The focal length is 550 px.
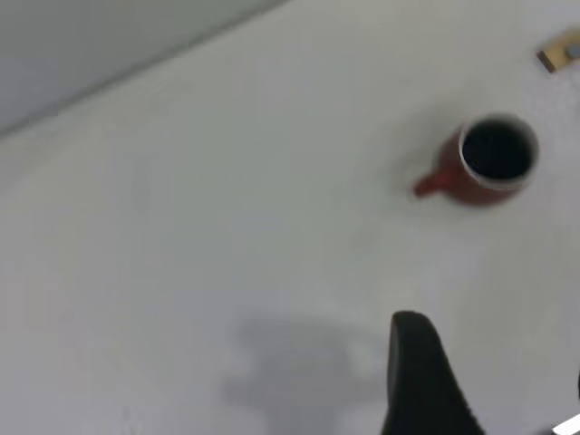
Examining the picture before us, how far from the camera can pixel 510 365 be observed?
0.591m

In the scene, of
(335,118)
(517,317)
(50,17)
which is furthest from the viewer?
(335,118)

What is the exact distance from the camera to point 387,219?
62.5 centimetres

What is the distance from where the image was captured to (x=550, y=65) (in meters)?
0.639

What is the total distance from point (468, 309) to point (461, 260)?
0.053 m

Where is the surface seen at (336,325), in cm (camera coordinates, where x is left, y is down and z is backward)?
(-4.4, 11.2, -61.0)

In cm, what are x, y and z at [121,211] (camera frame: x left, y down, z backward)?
(20.2, -1.5, -64.6)

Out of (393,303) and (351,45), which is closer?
(393,303)

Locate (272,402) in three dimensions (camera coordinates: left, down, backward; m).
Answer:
(0.026, 0.193, -0.601)

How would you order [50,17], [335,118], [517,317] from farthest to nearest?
1. [335,118]
2. [517,317]
3. [50,17]

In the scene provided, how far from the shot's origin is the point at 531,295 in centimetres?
60.2

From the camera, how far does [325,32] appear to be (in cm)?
66.7

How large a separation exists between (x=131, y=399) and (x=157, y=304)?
104mm

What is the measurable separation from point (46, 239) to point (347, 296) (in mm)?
352

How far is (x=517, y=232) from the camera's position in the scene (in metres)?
0.614

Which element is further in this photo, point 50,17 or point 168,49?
point 168,49

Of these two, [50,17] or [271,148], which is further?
[271,148]

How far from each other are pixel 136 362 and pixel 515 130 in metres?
0.464

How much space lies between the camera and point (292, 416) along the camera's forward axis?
597 millimetres

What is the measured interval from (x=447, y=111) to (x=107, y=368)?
1.573ft

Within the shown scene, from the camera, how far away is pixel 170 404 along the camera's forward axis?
1.991 ft

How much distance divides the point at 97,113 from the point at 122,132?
0.040 m

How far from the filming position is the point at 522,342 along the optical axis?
0.595 metres
